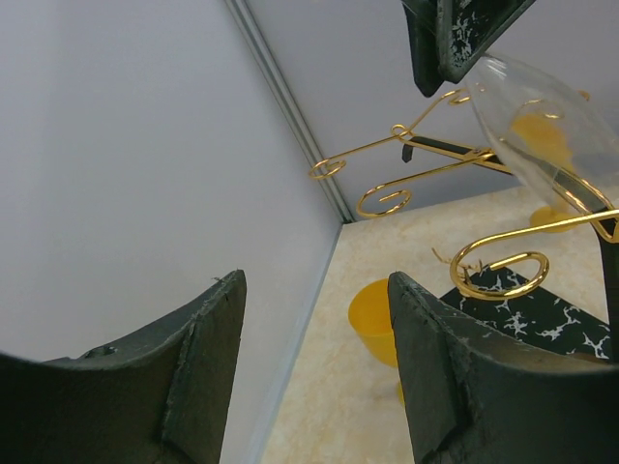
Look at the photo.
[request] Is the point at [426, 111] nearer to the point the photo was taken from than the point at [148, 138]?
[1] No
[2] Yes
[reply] 1
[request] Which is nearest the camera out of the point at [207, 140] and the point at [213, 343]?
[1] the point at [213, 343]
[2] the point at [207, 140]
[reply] 1
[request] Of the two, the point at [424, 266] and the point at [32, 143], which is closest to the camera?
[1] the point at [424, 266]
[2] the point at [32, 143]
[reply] 2
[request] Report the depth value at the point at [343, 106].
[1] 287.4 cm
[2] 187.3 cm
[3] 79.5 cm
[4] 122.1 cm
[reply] 3
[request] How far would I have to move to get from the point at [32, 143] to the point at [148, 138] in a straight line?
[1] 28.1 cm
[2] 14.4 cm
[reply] 2
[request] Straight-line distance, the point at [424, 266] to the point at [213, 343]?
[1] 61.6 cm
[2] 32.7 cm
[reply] 1
